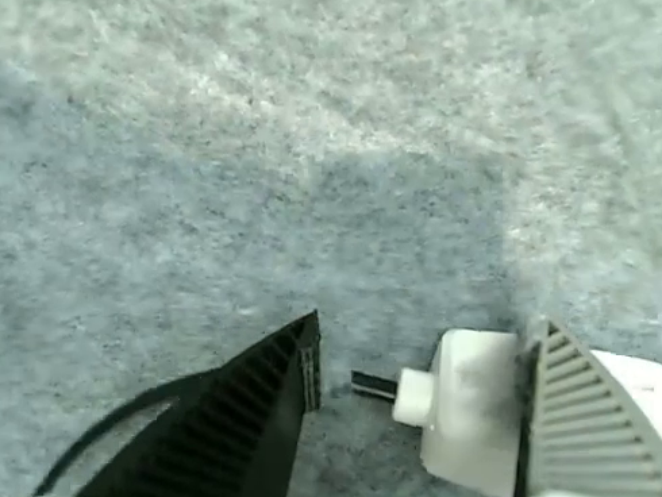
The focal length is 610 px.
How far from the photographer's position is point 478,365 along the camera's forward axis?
0.401 feet

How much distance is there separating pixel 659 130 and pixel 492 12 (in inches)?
1.49

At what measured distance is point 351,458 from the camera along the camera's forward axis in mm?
154

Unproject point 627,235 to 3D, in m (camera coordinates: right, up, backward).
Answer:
(0.059, 0.003, -0.119)

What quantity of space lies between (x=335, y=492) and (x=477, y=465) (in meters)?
0.054

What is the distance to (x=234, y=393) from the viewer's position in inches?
4.14

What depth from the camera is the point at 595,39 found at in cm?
10.3

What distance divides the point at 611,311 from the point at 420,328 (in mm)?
40

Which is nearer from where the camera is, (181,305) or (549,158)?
(549,158)

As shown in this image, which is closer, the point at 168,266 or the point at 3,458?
the point at 168,266

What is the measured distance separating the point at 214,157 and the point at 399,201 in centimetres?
3.7

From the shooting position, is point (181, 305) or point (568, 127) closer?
point (568, 127)

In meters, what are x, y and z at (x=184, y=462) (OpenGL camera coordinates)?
(-0.021, -0.031, -0.089)

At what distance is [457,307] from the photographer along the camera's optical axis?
13.0 centimetres

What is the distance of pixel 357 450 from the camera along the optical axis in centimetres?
15.2

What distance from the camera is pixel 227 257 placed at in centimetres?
12.8

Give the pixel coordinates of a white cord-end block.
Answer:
[472,403]

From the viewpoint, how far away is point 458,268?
12.5 cm
